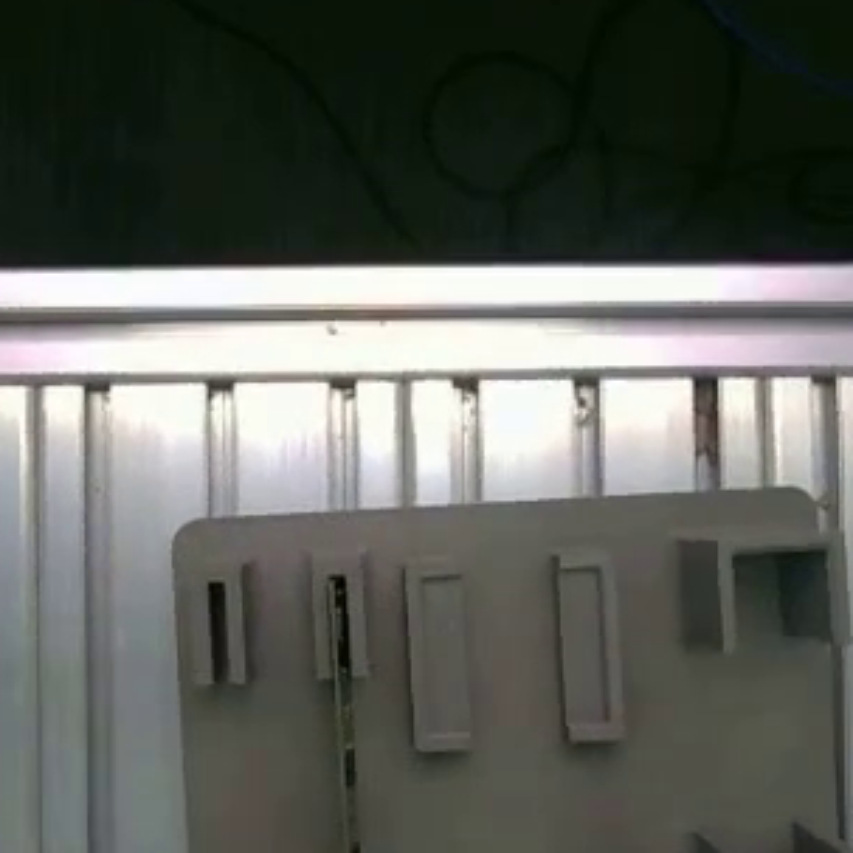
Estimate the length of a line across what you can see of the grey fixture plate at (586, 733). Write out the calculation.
Actual size ≈ 20.9 cm
Opposite edges: (189, 845), (841, 810)
Size in pixels = √((841 - 189)² + (845 - 810)²) = 653 px
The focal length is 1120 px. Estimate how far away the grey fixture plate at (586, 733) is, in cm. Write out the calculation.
Depth = focal length × actual size / size in pixels = 1120 × 20.9 / 653 = 35.8 cm
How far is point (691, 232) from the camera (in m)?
1.21
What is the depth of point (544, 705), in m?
0.35
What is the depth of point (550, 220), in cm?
120.2
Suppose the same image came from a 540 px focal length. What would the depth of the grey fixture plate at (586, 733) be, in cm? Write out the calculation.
Depth = focal length × actual size / size in pixels = 540 × 20.9 / 653 = 17.3 cm
